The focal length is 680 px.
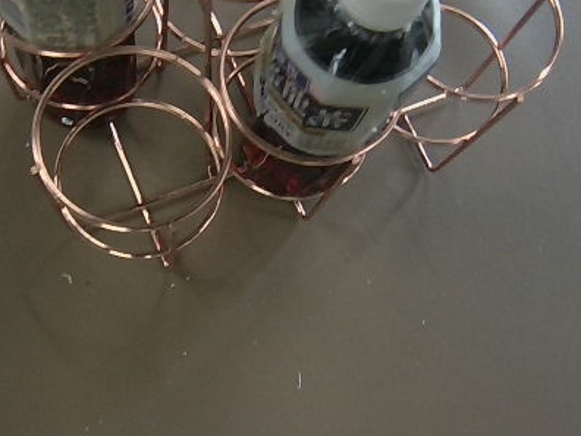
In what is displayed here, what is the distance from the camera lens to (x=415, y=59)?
0.26 metres

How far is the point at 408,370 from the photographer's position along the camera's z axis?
413 millimetres

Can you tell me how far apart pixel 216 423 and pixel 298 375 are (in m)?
0.06

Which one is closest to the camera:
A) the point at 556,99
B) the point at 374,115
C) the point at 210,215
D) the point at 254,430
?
the point at 374,115

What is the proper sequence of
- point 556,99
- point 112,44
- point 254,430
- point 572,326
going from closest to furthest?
1. point 112,44
2. point 254,430
3. point 572,326
4. point 556,99

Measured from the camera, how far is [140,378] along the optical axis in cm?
38.3

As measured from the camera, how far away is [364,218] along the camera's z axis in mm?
434

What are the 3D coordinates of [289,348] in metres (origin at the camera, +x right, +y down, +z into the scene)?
(0.000, 0.078, 0.403)

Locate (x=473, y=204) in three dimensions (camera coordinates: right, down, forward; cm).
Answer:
(11.6, -0.8, 45.0)

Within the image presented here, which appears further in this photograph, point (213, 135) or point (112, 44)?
point (213, 135)

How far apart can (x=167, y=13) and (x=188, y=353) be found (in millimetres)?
215

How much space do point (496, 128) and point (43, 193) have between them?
0.966 feet

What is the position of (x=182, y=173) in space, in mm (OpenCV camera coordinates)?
(-67, -27, 420)

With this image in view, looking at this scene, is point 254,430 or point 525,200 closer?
point 254,430

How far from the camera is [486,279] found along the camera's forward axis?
43.7 centimetres

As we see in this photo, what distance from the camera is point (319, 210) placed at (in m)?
0.43

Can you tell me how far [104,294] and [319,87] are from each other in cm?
20.0

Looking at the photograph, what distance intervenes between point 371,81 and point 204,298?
0.19 meters

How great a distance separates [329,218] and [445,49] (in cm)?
14.5

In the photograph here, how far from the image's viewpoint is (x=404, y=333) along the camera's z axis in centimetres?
41.9

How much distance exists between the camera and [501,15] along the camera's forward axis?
491 mm

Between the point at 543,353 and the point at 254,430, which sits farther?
the point at 543,353

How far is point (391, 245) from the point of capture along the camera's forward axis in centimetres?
43.2
